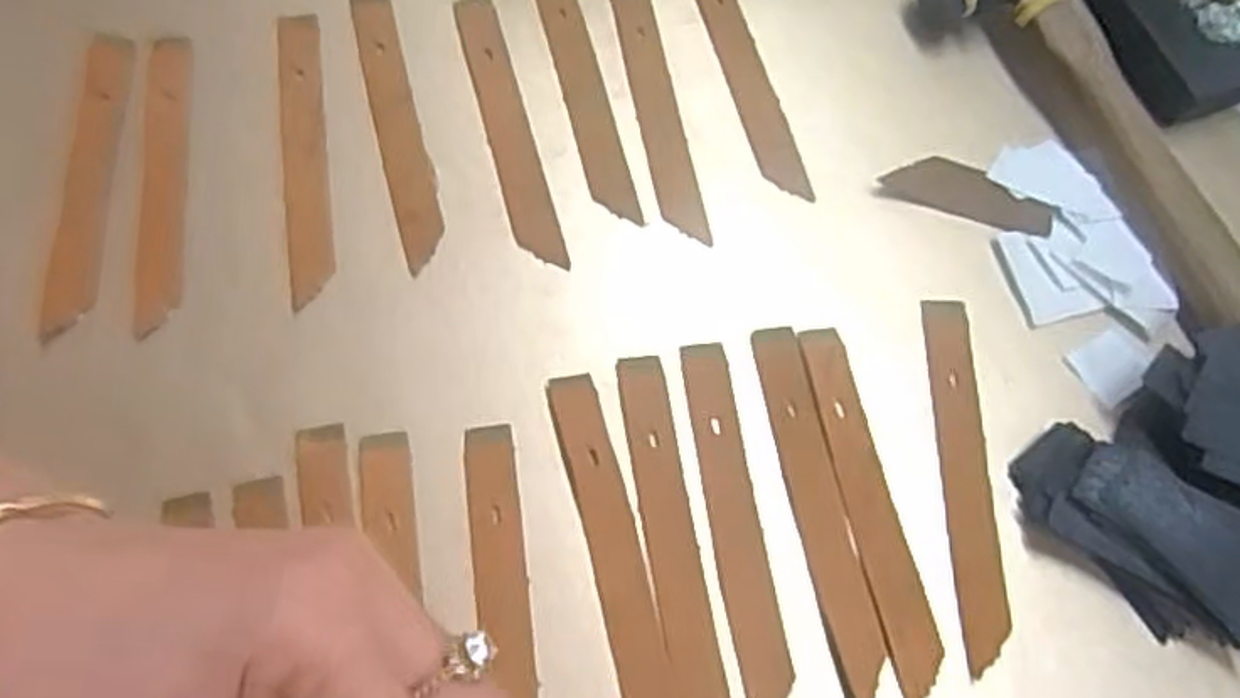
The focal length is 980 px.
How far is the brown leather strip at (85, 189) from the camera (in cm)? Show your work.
Edge pixels: (113, 36), (57, 339)
Physical size ≈ 11.6 cm
Size in pixels = √((113 - 57)² + (339 - 36)²) = 308 px
Distance from the camera = focal length × physical size / size in pixels = 980 × 11.6 / 308 = 36.9 cm
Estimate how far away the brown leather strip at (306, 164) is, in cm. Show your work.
Edge pixels: (295, 16), (312, 302)
Physical size ≈ 11.0 cm
Size in pixels = √((312 - 295)² + (302 - 16)²) = 287 px
Distance from the camera = focal length × physical size / size in pixels = 980 × 11.0 / 287 = 37.6 cm
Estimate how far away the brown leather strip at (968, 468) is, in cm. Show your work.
Edge pixels: (942, 302), (990, 667)
Physical size ≈ 12.7 cm
Size in pixels = √((990 - 942)² + (667 - 302)²) = 368 px
Distance from the camera = focal length × physical size / size in pixels = 980 × 12.7 / 368 = 33.8 cm
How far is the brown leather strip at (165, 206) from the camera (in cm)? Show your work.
Edge pixels: (170, 38), (154, 331)
Physical size ≈ 11.1 cm
Size in pixels = √((170 - 154)² + (331 - 38)²) = 293 px
Distance from the camera = focal length × physical size / size in pixels = 980 × 11.1 / 293 = 37.1 cm
